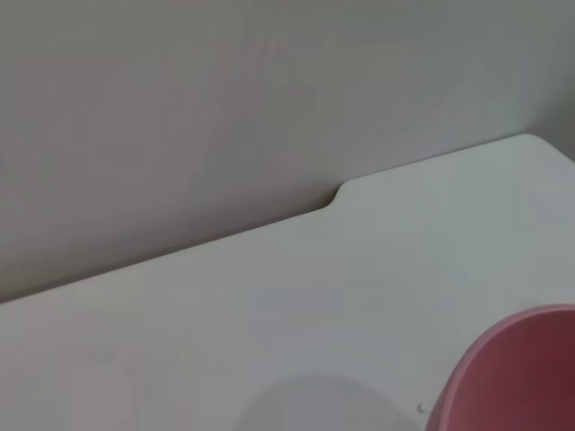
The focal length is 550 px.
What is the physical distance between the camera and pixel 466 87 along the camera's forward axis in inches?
21.85

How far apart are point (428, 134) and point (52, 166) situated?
389 millimetres

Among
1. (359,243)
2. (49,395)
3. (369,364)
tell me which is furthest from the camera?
(359,243)

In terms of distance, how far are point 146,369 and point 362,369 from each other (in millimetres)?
143

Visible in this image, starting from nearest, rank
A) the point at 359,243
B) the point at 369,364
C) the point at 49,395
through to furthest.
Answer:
the point at 49,395, the point at 369,364, the point at 359,243

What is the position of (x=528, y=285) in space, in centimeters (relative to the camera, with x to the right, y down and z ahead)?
(22.1, 6.1, 49.4)

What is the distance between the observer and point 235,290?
15.58 inches

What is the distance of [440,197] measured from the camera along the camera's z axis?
22.17 inches

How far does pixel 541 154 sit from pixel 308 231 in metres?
0.400

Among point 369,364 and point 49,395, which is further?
point 369,364

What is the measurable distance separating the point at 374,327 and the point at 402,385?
0.048 m

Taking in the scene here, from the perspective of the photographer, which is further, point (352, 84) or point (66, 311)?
point (352, 84)

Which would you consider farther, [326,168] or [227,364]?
[326,168]

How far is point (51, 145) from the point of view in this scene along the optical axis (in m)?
0.308

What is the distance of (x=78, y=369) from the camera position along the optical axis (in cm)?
32.0

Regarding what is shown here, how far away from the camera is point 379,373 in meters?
0.375

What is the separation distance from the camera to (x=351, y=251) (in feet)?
1.516

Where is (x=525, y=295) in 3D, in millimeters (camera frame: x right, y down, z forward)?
(213, 68, 483)

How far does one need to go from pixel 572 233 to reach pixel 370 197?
0.761ft

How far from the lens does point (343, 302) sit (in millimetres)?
416

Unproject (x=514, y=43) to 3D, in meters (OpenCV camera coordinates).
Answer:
(0.232, -0.174, 0.550)

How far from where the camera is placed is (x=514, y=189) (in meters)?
0.619

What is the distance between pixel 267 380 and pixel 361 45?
0.249 meters
